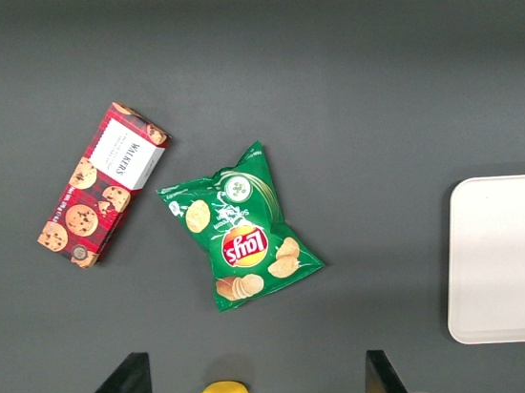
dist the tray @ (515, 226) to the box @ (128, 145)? 22.0 inches
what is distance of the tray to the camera 21.4 inches
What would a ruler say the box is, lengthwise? 8.8 inches
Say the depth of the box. 19.0 inches
